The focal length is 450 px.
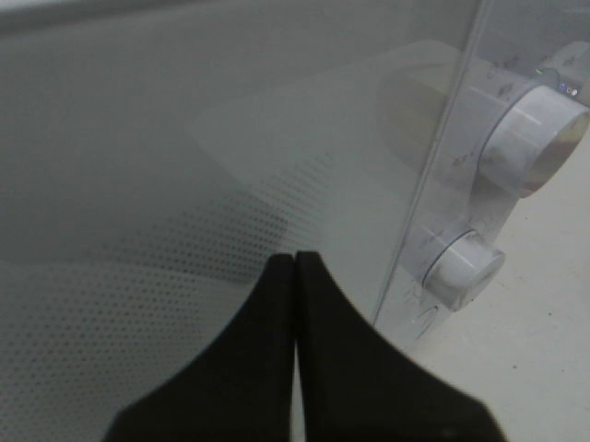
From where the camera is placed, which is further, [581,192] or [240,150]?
[581,192]

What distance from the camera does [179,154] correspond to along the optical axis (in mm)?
95

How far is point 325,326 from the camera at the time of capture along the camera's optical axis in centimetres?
8.2

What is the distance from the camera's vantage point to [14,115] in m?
0.07

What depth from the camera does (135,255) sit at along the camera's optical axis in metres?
0.10

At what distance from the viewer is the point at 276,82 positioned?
10.3 centimetres

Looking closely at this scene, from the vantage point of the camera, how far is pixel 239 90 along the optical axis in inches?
3.81

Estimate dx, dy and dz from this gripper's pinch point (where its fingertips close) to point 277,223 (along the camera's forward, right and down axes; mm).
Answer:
(11, -4, -25)

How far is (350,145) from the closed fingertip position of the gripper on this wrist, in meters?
0.05

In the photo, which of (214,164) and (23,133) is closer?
(23,133)

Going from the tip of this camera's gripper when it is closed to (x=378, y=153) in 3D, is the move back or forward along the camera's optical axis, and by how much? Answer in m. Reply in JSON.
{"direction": "forward", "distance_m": 0.031}

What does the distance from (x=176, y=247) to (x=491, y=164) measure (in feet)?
0.49

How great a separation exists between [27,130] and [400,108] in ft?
0.35

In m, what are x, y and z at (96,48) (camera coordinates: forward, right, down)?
(0.074, -0.032, -0.025)

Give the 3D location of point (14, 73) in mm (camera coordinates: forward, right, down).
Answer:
(68, -41, -19)

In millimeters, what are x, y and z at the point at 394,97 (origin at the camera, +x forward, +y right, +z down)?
(140, 31, -32)

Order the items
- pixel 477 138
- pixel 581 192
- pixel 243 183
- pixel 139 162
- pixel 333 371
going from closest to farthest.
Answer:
pixel 333 371
pixel 139 162
pixel 243 183
pixel 477 138
pixel 581 192

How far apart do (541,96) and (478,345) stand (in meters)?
0.23

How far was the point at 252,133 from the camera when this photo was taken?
0.11m

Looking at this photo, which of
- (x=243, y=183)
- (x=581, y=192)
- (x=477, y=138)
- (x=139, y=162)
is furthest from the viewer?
(x=581, y=192)

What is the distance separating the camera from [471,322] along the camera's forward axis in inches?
14.55

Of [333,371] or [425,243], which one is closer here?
[333,371]

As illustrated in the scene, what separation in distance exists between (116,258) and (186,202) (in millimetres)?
19

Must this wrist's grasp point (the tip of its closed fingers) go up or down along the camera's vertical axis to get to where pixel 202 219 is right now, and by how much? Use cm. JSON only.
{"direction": "up", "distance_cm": 2.7}

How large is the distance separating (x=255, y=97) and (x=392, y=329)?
0.21 m

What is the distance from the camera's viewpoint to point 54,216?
0.08 metres

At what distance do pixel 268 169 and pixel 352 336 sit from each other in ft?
0.17
